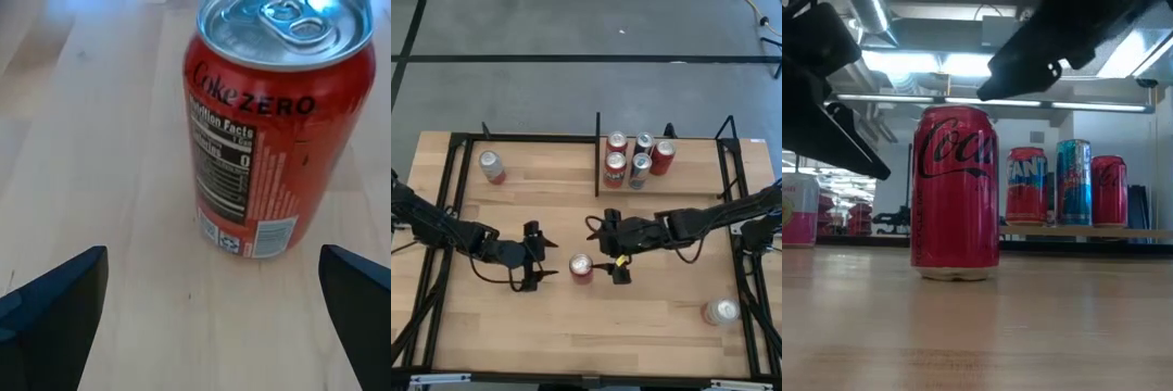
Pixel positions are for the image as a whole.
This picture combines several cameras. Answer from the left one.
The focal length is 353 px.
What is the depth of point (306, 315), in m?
0.18
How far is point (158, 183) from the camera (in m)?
0.23
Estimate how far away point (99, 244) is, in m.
0.21
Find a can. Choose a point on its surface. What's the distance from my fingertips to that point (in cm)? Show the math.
Where the fingertips would meet: pixel (207, 261), depth ≈ 11.0 cm
Can: pixel (280, 120), depth ≈ 10.9 cm
Forward = object depth - fingertip depth = 10.9 - 11.0 = -0.1 cm
Right of the fingertips ≈ 2.3 cm
Down from the fingertips ≈ -4.4 cm
Total distance = sqrt(forward^2 + right^2 + down^2) = sqrt((-0.1)^2 + 2.3^2 + (-4.4)^2) = 5.0 cm
